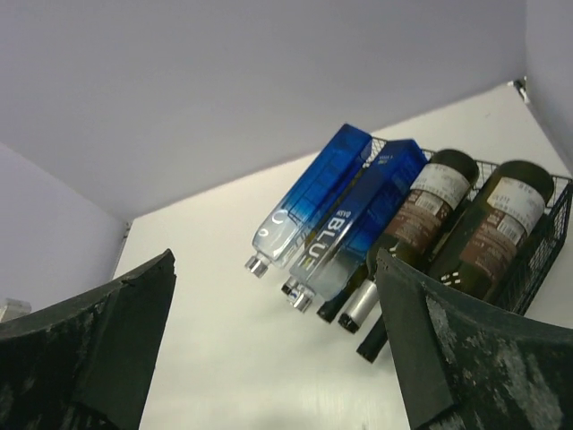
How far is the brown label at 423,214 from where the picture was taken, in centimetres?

45.8 centimetres

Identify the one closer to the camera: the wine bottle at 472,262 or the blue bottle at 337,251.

the wine bottle

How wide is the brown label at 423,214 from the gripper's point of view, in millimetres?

57 millimetres

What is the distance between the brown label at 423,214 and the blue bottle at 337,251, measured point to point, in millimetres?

125 millimetres

